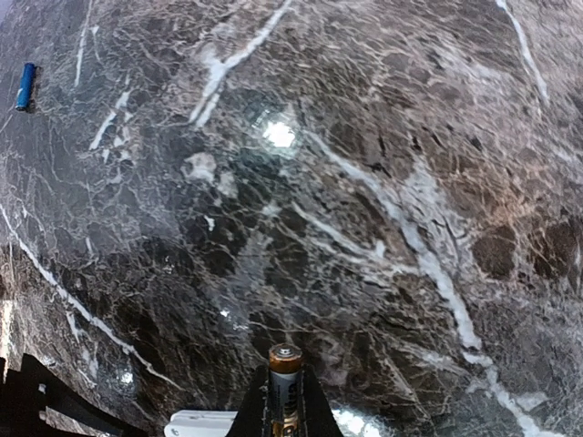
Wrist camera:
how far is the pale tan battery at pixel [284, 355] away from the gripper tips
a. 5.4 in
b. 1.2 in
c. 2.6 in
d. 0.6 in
d.
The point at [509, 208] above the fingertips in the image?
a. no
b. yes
b.
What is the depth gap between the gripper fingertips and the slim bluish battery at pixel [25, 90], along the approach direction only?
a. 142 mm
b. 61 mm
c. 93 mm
a.
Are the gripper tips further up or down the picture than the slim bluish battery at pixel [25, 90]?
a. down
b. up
a.
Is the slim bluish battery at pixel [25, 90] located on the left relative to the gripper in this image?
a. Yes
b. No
a.
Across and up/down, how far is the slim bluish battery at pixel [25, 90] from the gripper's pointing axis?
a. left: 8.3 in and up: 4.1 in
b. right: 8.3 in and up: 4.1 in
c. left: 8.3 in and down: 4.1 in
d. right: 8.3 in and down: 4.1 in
a.
